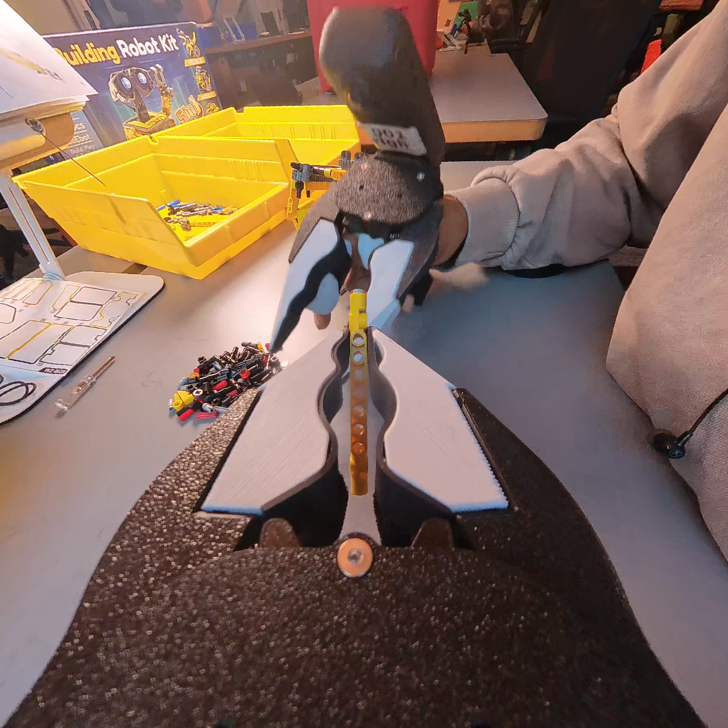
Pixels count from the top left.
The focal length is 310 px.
which nearer the yellow holed beam at [357, 397] vs the spot at pixel [553, 505]:
The spot at pixel [553, 505].
camera-to-spot at pixel [636, 101] distance:
26 centimetres.
dist the yellow holed beam at [357, 397] to the spot at pixel [11, 264]:
281 centimetres.
camera-to-spot at pixel [468, 636] distance:
4 centimetres.
the spot at pixel [220, 83] distance from viewpoint:
66 centimetres.
the spot at pixel [167, 112] camera distance:
54 centimetres.
